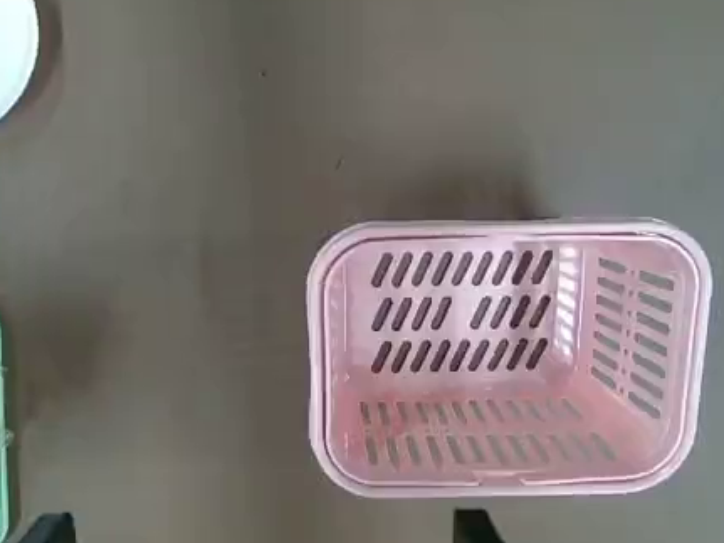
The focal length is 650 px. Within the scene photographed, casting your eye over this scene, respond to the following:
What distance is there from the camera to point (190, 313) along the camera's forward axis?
1.945 ft

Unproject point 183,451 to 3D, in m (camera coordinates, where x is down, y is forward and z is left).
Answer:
(0.176, 0.618, 0.174)

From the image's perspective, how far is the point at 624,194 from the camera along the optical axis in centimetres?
59.9

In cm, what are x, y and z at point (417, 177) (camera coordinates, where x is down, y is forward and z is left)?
(-8.3, 58.4, -4.8)

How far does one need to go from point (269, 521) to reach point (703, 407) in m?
0.43

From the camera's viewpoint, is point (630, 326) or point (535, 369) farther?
point (535, 369)

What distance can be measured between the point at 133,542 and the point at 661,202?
0.60m

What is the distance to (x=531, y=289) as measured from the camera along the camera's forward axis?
0.61 meters

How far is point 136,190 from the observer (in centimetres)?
56.9

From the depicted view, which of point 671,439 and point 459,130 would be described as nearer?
point 671,439

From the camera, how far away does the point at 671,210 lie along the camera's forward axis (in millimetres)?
605

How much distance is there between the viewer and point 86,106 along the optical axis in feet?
1.81

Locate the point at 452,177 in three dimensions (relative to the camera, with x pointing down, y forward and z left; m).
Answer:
(-0.083, 0.586, -0.079)

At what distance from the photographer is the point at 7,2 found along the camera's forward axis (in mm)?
524

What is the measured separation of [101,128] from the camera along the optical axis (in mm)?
557

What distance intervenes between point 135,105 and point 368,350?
30.4 cm

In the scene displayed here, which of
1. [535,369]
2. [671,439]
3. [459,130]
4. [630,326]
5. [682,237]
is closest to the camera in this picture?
[682,237]

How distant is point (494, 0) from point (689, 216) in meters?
0.26

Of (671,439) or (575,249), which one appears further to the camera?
(575,249)

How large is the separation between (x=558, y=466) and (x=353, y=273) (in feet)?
0.76

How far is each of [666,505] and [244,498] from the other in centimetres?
41.7

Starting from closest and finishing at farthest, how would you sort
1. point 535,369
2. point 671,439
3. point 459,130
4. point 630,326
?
1. point 671,439
2. point 630,326
3. point 459,130
4. point 535,369

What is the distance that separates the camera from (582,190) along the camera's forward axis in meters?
0.60
